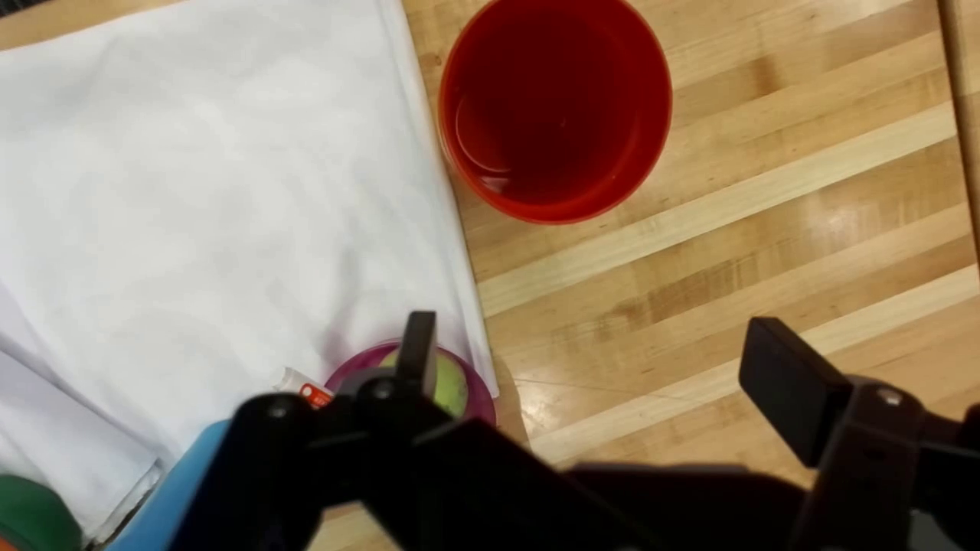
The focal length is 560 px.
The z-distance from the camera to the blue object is 29.2 cm.
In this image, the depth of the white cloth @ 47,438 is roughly 36.3 cm.
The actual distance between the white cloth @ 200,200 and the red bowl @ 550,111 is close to 23.2 cm.
